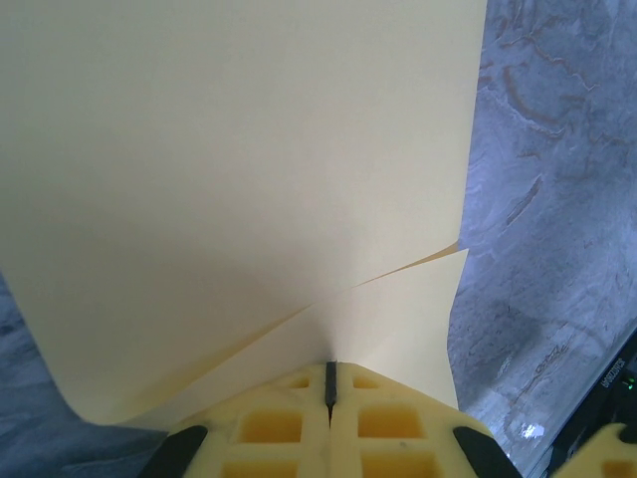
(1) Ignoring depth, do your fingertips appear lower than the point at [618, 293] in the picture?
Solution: yes
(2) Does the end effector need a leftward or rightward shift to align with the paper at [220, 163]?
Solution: left
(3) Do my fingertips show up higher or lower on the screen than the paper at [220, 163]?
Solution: lower
